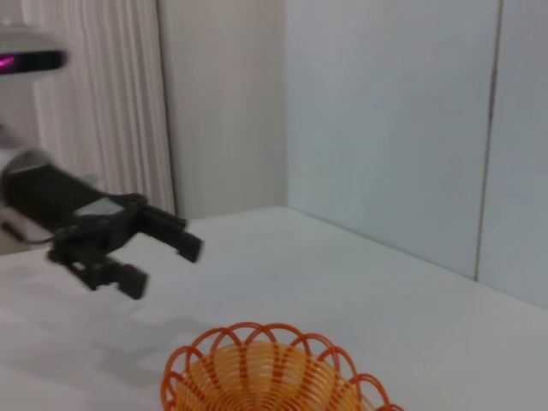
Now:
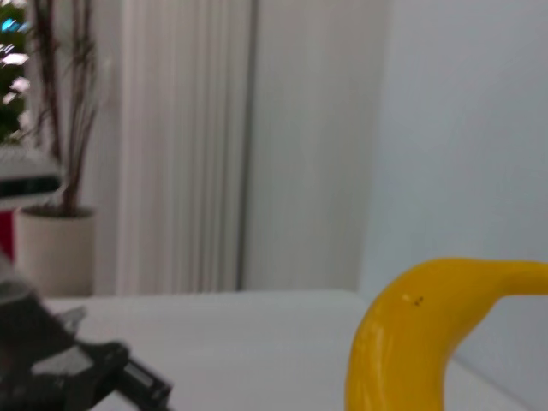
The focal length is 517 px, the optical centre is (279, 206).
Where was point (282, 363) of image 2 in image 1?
[229, 266]
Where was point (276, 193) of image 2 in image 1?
[200, 137]
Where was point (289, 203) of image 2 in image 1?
[215, 143]
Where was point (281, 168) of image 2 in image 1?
[201, 111]
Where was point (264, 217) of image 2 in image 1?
[192, 163]
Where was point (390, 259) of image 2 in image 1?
[312, 169]
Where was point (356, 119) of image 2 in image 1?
[264, 49]
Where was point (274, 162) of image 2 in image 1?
[193, 106]
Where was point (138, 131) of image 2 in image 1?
[47, 95]
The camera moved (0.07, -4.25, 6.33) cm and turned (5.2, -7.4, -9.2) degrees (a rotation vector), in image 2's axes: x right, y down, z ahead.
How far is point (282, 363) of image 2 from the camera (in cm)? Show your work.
Same point in image 1: (229, 266)
Lens distortion: small
Without the rotation = (229, 266) rotated by (-5.2, 7.4, 9.2) degrees = (283, 310)
Disparity in y = 310 - 363 = -53 px
Pixels from centre = 310 - 206 = 104 px
Depth = (focal length × move down - pixels from centre × move ahead) / disparity = (517 × (-4.25) - 104 × 6.33) / (-53) = (-2197.25 - 658.32) / (-53) = -2855.57 / (-53) = 53.9 cm
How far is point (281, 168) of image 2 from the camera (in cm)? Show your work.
Same point in image 1: (201, 111)
Lens distortion: small
Without the rotation = (201, 111) rotated by (-5.2, 7.4, 9.2) degrees = (281, 154)
Disparity in y = 154 - 168 = -14 px
Pixels from centre = 154 - 206 = -52 px
Depth = (focal length × move down - pixels from centre × move ahead) / disparity = (517 × (-4.25) - (-52) × 6.33) / (-14) = (-2197.25 - (-329.16)) / (-14) = -1868.09 / (-14) = 133.4 cm
